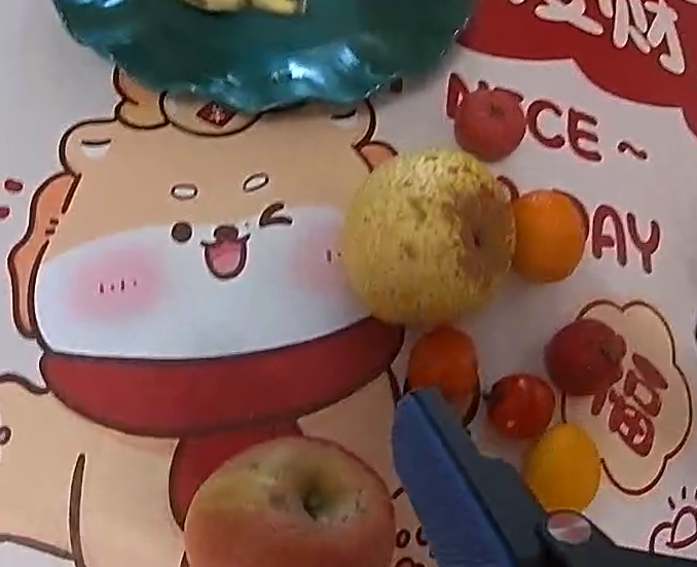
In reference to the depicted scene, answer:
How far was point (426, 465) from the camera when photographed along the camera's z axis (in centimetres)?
10.7

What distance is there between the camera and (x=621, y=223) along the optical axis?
311mm

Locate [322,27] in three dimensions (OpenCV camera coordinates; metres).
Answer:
(-0.010, -0.133, 0.313)

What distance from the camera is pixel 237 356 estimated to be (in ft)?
0.82

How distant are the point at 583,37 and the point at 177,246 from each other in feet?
0.92

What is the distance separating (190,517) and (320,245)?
0.425ft

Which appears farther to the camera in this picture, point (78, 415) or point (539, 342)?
point (539, 342)

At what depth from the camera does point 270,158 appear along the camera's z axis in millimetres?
285

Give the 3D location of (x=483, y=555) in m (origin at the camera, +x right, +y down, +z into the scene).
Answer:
(0.021, 0.039, 0.084)

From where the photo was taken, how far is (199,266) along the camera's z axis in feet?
0.85

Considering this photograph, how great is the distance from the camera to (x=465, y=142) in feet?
0.96

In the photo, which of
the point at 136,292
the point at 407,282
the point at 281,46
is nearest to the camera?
the point at 407,282

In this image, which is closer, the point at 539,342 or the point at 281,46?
the point at 539,342

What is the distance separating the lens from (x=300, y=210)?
0.28 meters

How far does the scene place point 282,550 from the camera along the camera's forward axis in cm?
17.3

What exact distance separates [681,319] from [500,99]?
14.6cm

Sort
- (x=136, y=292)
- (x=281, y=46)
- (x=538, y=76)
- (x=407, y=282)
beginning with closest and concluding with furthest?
(x=407, y=282), (x=136, y=292), (x=281, y=46), (x=538, y=76)

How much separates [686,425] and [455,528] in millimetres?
242

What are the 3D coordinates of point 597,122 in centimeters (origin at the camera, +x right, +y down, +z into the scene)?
(14.6, -8.6, 33.4)

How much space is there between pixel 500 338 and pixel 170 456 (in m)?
0.15

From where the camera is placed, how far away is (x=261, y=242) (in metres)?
0.27

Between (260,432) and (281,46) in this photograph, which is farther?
(281,46)

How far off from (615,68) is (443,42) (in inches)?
5.32
